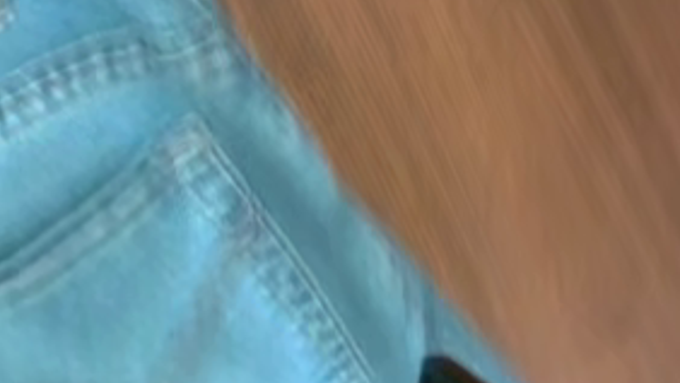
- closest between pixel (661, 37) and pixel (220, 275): pixel (220, 275)
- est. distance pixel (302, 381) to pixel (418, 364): 0.05 m
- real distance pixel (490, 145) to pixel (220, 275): 0.11 m
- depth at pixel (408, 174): 0.30 m
